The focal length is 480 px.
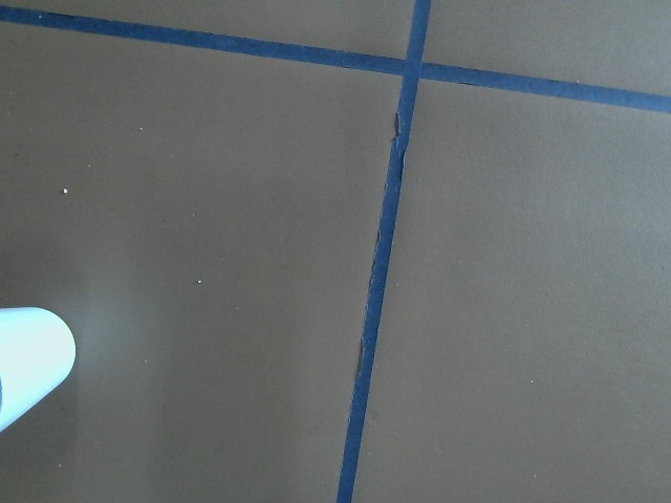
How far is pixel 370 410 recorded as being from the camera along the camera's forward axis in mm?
323

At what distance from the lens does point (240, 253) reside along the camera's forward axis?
0.319m

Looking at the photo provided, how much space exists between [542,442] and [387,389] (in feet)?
0.355

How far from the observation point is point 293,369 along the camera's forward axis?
32.3cm

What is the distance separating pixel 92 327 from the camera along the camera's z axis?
326 millimetres

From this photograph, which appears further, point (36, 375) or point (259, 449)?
point (259, 449)

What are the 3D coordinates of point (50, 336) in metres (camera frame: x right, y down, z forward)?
(-0.176, 0.054, 0.298)

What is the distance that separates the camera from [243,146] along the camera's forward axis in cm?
31.5

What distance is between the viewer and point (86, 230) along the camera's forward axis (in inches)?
12.67

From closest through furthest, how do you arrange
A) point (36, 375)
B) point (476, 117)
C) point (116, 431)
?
1. point (36, 375)
2. point (476, 117)
3. point (116, 431)

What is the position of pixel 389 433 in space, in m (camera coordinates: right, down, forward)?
(0.035, 0.122, 0.323)

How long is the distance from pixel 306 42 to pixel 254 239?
13.1 centimetres

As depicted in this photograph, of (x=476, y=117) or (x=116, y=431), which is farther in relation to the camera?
(x=116, y=431)

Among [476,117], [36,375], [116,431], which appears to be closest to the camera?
[36,375]

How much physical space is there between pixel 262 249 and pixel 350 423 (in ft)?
0.426

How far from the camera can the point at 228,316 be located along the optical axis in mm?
322

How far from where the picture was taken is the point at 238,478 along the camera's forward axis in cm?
32.8

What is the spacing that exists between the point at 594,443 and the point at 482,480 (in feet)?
0.254

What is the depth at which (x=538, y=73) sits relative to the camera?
30.6cm

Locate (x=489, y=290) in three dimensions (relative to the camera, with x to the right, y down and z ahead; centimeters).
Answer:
(9.9, 2.7, 31.5)

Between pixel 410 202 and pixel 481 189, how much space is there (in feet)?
0.152

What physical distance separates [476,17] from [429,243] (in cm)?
14.6

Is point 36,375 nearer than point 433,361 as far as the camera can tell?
Yes
